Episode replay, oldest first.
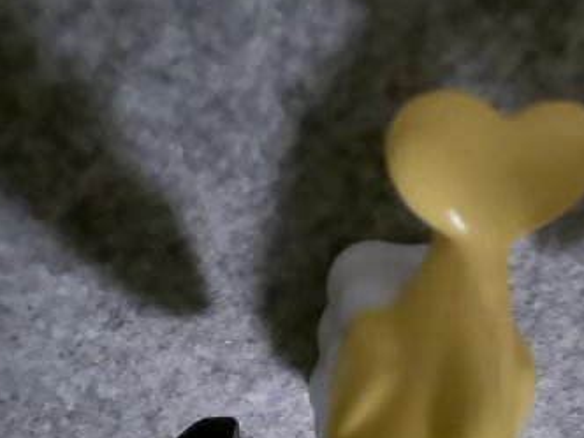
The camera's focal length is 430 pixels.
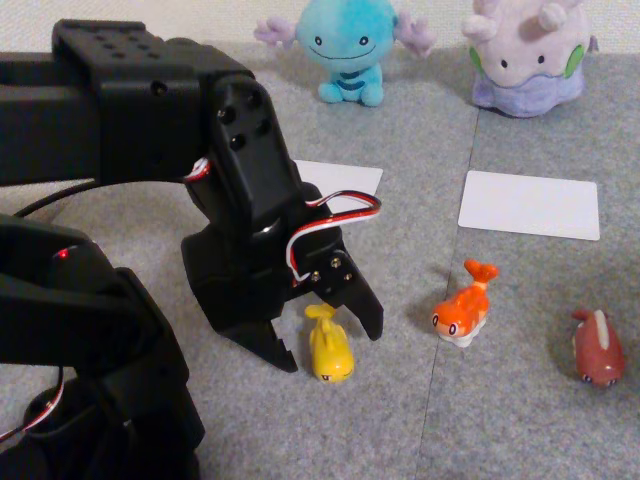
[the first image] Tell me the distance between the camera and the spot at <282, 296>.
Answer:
around 11.3 cm
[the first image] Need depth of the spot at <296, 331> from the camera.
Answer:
around 11.6 cm
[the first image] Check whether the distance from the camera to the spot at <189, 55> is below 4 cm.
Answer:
no
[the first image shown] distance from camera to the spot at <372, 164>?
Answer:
around 10.1 cm
